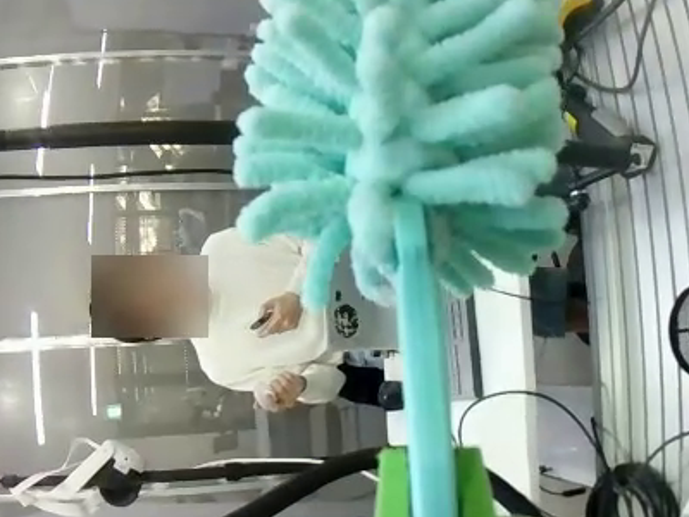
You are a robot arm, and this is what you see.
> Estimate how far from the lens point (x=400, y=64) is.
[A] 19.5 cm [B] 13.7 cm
[B] 13.7 cm
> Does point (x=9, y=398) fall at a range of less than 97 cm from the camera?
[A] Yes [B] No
[B] No
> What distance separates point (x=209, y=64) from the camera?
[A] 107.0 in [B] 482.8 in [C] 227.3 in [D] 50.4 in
[A] 107.0 in
